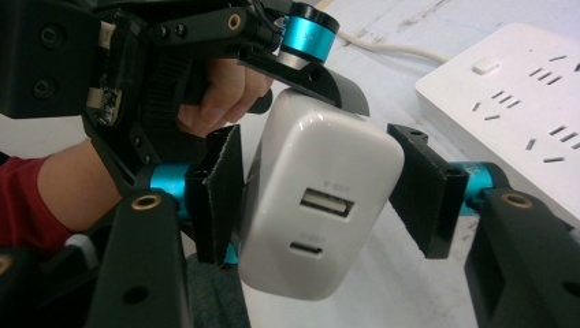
Input: How wide is the white plug adapter at (327, 167), so I know how far to open the claw?
(1) 0.04 meters
(2) 0.03 meters
Output: 1
Input: Which has more distance from the camera: the small switch at (489, 64) or the white plug adapter at (327, 167)?
(1) the small switch
(2) the white plug adapter
Output: 1
Input: How long is the white plug adapter at (327, 167) in reality?
(1) 0.26 meters
(2) 0.13 meters
(3) 0.50 meters
(4) 0.07 meters
Output: 4
